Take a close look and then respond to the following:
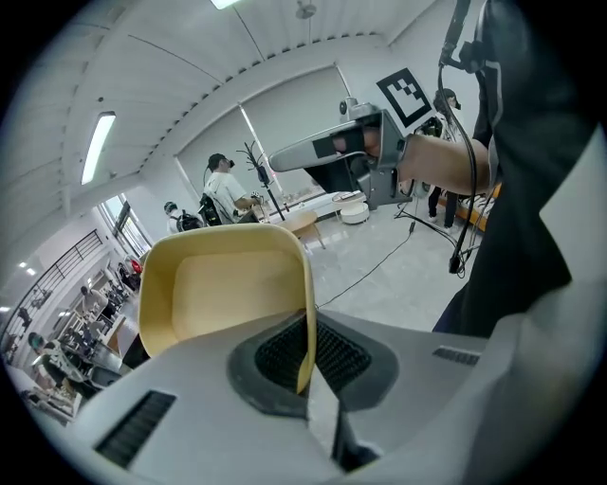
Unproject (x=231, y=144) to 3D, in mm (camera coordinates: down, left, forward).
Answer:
(-1736, 1316, 2139)

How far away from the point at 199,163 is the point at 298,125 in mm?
2006

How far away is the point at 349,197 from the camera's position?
6.447ft

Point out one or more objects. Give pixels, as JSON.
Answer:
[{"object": "container", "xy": [222, 294]}]

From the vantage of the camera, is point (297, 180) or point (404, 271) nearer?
point (404, 271)

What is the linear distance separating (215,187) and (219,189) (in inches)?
2.02

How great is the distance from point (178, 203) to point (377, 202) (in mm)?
3746

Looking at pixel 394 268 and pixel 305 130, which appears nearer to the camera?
pixel 394 268

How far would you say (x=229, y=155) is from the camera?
2241 mm

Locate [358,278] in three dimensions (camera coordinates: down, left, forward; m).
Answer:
(0.386, -0.536, 1.340)

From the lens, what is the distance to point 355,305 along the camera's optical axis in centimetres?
113.0

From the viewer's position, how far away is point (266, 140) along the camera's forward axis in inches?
84.78

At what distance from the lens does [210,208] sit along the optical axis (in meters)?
1.13

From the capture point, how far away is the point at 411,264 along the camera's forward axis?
119.3cm

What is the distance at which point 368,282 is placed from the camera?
1260 millimetres

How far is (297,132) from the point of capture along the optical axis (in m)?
2.11

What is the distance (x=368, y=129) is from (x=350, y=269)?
1497 mm

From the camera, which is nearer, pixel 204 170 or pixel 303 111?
pixel 303 111
